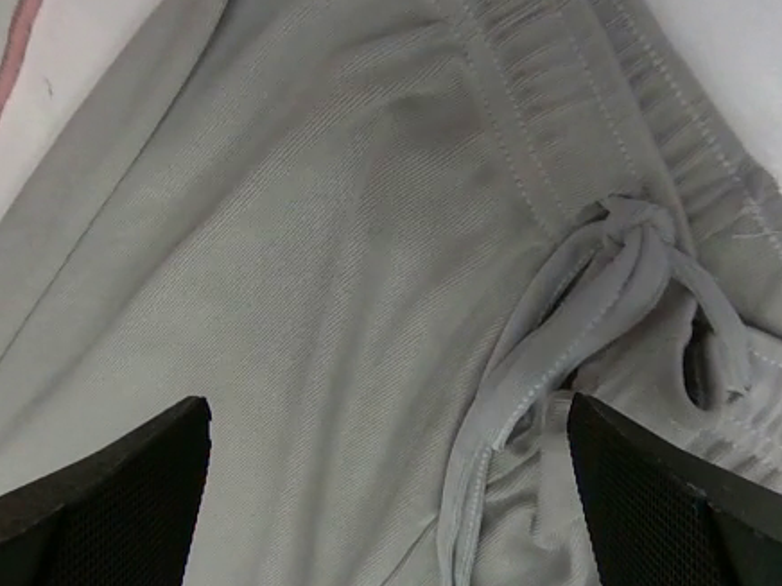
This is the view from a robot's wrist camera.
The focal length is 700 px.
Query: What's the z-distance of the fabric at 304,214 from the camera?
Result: Roughly 0.211 metres.
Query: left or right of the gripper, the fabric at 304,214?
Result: Left.
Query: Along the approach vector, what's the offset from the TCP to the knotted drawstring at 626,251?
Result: Roughly 0.043 metres.
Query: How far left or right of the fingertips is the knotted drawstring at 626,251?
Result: 0.060 metres to the right.
